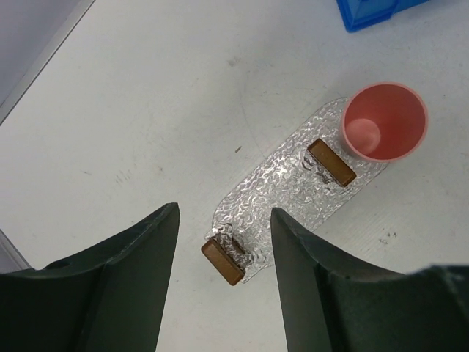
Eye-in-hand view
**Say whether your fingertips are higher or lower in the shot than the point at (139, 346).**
Higher.

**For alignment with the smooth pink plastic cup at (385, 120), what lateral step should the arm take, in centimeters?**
18.8 cm right.

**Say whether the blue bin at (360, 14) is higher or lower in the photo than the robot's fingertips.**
Higher.

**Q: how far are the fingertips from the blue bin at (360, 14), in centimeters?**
34.1 cm.

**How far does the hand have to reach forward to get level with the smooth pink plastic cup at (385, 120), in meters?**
0.199 m.

